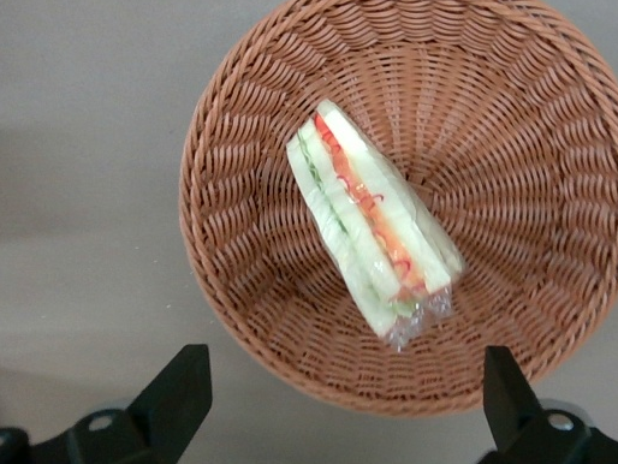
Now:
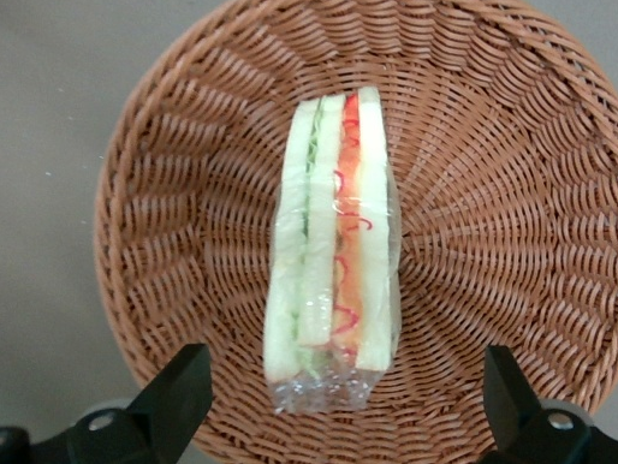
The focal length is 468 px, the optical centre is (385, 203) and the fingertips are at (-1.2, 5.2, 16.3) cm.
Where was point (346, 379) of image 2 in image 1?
[427, 303]
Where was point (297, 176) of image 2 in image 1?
[315, 197]
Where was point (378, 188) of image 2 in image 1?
[370, 168]
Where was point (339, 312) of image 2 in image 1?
[397, 266]
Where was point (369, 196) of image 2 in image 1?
[368, 177]
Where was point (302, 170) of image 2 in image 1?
[316, 191]
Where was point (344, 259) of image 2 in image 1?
[379, 230]
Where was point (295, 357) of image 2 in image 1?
[388, 312]
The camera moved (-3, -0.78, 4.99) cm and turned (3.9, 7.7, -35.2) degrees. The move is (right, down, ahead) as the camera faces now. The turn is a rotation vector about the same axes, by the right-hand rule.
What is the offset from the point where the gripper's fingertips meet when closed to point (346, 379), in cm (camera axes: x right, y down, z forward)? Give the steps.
In image 1: (427, 303)
Lens distortion: small
Corrected for the turn = (427, 303) rotated by (-3.9, -7.7, 35.2) degrees = (292, 323)
Shift in y = 323 - 379 = -56 px
Pixels from centre = 323 - 203 = 120 px
Depth = (focal length * move down - pixels from centre * move ahead) / shift = (468 * (-0.78) - 120 * 4.99) / (-56) = (-365.04 - 598.8) / (-56) = -963.84 / (-56) = 17.2 cm
Right of the camera = (x - centre x) * depth / focal length = (346 - 385) * 17.2 / 468 = -1.4 cm
Down from the camera = (y - centre y) * depth / focal length = (379 - 203) * 17.2 / 468 = 6.5 cm
From the fingertips = (right, down, depth) - fingertips = (-1.4, 6.5, 17.2) - (-1.2, 5.2, 16.3) = (-0.2, 1.3, 0.9) cm
Between the fingers? maybe
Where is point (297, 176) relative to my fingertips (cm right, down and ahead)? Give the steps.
In image 1: (315, 197)
Lens distortion: small
Corrected for the turn = (315, 197) rotated by (-3.9, -7.7, 35.2) degrees = (260, 168)
Shift in x = 260 - 297 = -37 px
Pixels from centre = 260 - 385 = -125 px
Depth = (focal length * move right - pixels from centre * move ahead) / shift = (468 * (-3) - (-125) * 4.99) / (-37) = (-1404 - (-623.75)) / (-37) = -780.25 / (-37) = 21.1 cm
Right of the camera = (x - centre x) * depth / focal length = (297 - 385) * 21.1 / 468 = -4.0 cm
Down from the camera = (y - centre y) * depth / focal length = (176 - 203) * 21.1 / 468 = -1.2 cm
From the fingertips = (right, down, depth) - fingertips = (-4.0, -1.2, 21.1) - (-1.2, 5.2, 16.3) = (-2.8, -6.4, 4.8) cm
Between the fingers? no
